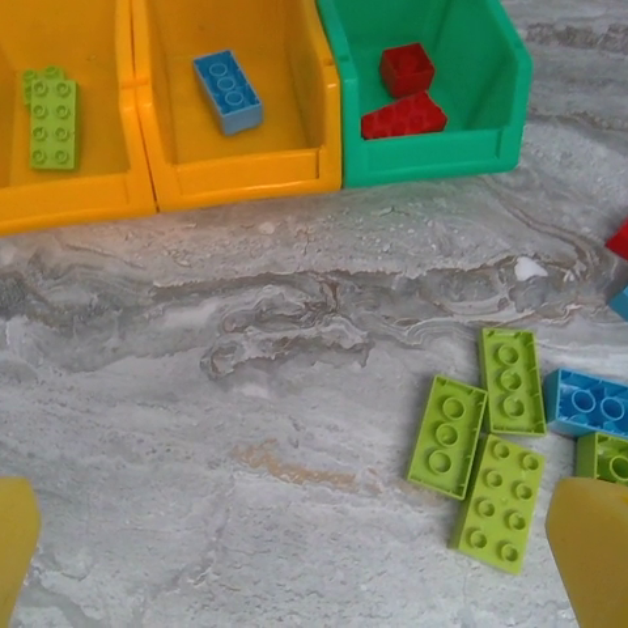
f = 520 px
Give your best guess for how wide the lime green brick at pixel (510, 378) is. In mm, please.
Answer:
I'd say 35 millimetres.
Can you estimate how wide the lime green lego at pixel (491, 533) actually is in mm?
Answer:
Looks like 34 millimetres.
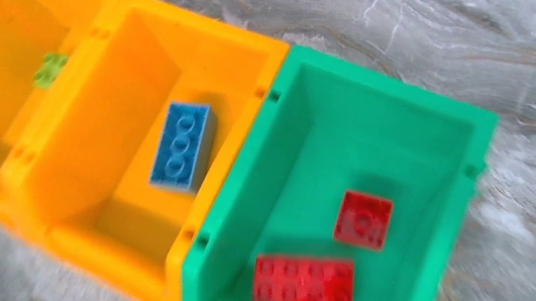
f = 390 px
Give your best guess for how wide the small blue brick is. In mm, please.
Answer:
I'd say 36 millimetres.
